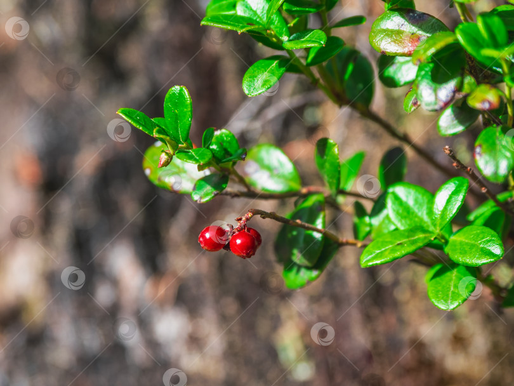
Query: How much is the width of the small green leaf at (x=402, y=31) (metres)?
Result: about 0.011 m
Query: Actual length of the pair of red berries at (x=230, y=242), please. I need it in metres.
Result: about 0.016 m
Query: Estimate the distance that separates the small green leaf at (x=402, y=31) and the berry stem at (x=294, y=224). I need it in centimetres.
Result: about 5.4 cm
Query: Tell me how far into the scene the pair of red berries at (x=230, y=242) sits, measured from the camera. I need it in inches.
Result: about 6.9 in
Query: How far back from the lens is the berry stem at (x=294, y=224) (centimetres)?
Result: about 17.7 cm
